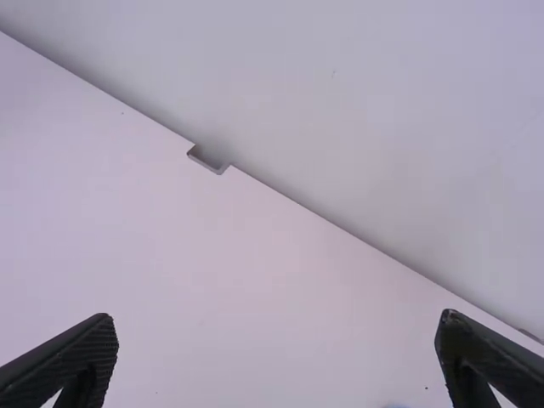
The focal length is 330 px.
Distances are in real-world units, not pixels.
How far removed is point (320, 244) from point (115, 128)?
0.36 m

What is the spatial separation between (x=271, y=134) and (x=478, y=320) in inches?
16.35

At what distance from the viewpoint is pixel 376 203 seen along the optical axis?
1.591 feet

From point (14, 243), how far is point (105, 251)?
93 mm

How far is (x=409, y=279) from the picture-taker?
0.50m

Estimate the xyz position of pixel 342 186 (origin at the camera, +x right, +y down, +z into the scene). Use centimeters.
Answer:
(10.3, -3.1, 49.3)

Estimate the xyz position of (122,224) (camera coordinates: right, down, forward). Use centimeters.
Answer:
(-18.8, 2.1, 41.7)

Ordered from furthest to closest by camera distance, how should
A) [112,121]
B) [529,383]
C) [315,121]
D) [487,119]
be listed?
[112,121]
[315,121]
[487,119]
[529,383]

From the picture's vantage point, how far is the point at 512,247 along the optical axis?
0.43m

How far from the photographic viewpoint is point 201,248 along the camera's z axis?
1.411ft

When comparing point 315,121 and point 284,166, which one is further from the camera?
point 284,166

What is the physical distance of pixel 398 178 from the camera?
1.459 feet

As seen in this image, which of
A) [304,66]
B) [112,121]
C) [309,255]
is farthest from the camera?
[112,121]

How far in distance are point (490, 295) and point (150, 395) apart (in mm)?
487

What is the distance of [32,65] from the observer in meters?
0.53

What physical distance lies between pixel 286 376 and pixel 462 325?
33.0 cm

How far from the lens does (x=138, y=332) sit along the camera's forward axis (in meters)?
0.35

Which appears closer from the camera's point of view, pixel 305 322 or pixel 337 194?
pixel 305 322

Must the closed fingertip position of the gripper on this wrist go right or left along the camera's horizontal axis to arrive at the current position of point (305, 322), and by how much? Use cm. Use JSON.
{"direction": "right", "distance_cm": 4.0}

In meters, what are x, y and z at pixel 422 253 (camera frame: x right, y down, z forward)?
(0.229, 0.070, 0.507)

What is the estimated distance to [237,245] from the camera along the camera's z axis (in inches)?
17.73

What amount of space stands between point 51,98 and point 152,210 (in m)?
0.25

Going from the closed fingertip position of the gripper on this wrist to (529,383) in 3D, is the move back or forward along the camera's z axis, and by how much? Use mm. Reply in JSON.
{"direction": "back", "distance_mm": 34}

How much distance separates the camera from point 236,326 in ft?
1.26

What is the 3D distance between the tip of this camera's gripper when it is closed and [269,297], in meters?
0.33

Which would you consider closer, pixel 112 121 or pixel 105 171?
pixel 105 171

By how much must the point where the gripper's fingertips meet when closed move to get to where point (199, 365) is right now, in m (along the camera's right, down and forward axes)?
(-0.078, 0.131, 0.255)
